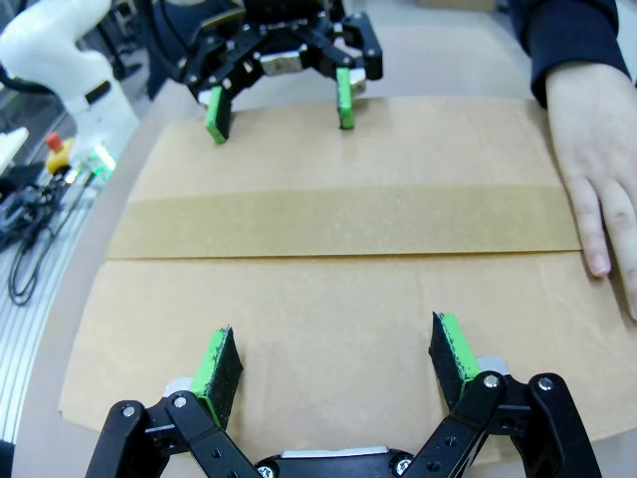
Prompt: In this picture, how far from the camera is the point at 427,449?
Response: 0.072 m

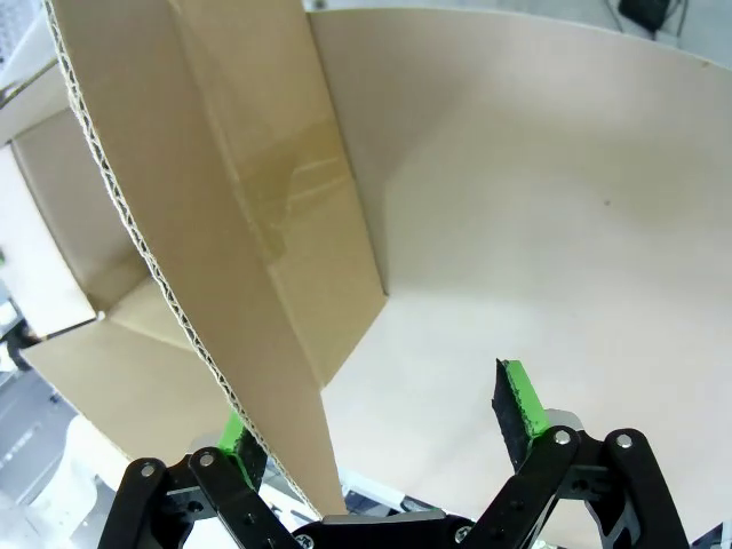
Prompt: In this picture, how far from the camera is the point at 342,111?
Response: 0.257 m

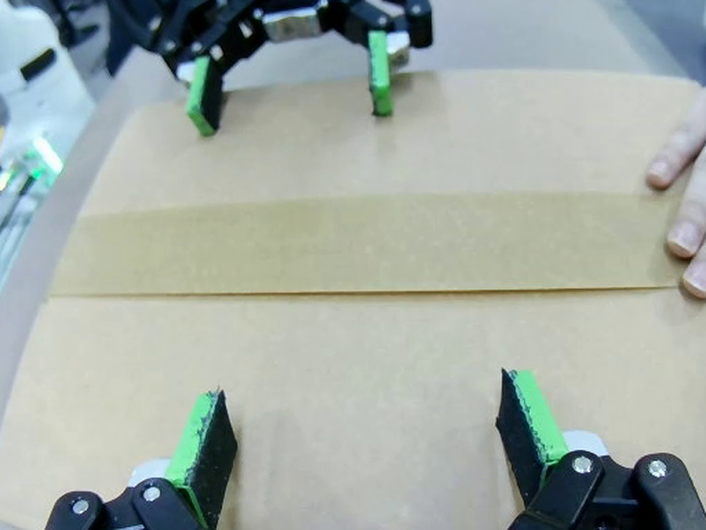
Prompt: In this picture, how far from the camera is the point at 606,479?
Response: 0.090 m

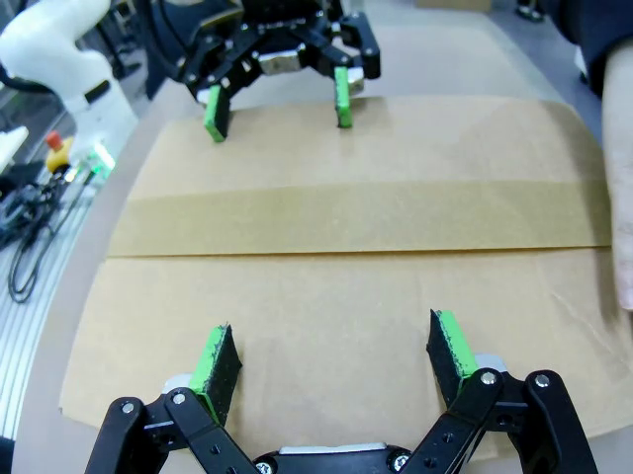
Prompt: In this picture, how far from the camera is the point at 390,316?
Response: 0.153 m

